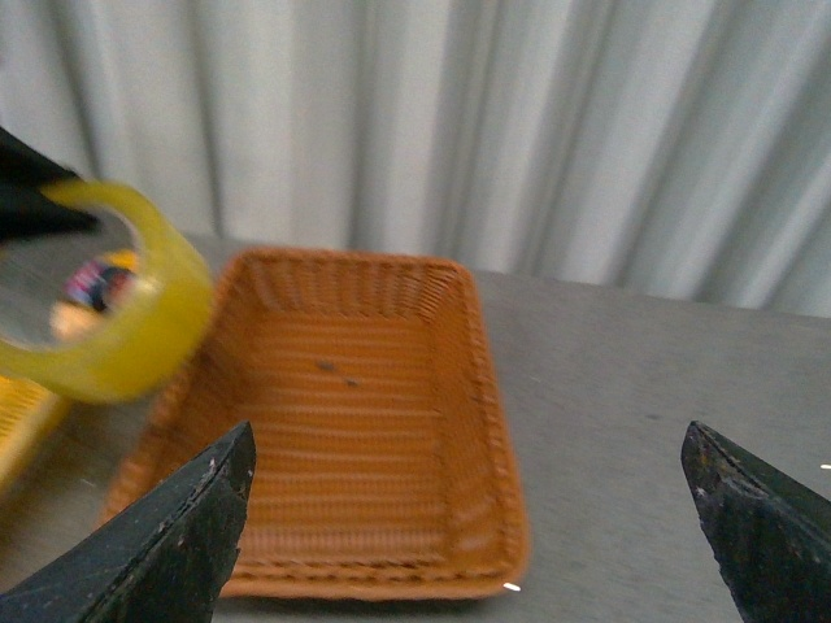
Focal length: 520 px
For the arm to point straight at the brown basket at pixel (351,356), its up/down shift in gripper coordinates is 210 millimetres down.
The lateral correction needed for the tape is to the left.
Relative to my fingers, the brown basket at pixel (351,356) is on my left.
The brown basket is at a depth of 495 millimetres.
